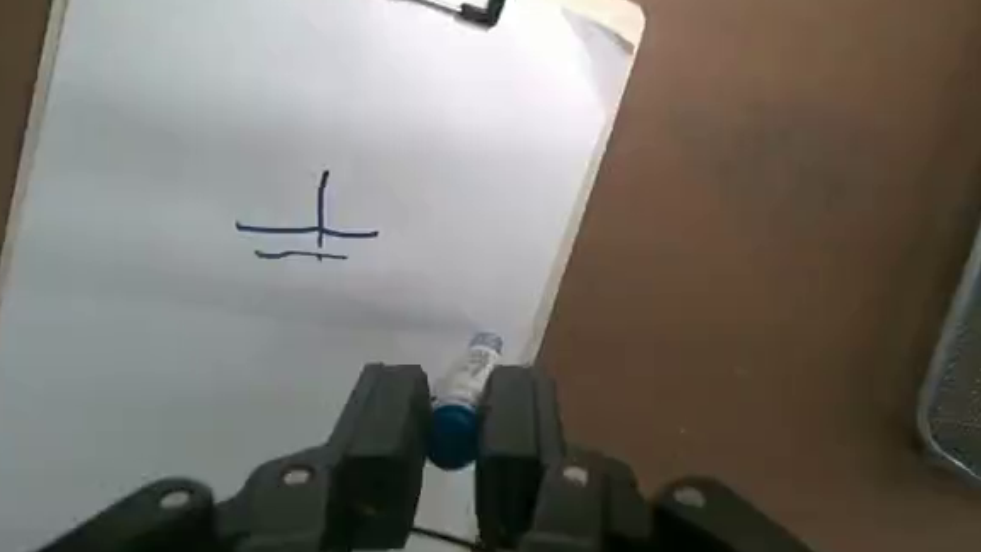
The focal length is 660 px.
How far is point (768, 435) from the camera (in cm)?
34.5
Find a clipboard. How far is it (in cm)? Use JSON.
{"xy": [28, 484], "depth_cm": 27.2}
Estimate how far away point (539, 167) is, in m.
0.287
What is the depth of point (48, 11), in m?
0.240
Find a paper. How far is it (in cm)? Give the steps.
Location: (235, 89)
Edge pixels: (23, 203), (543, 322)
Span in the image = √((543 - 23)² + (322 - 203)²) = 533 px
Actual span ≈ 21.6 cm
Depth = focal length · actual span / span in the image = 660 · 21.6 / 533 = 26.7 cm
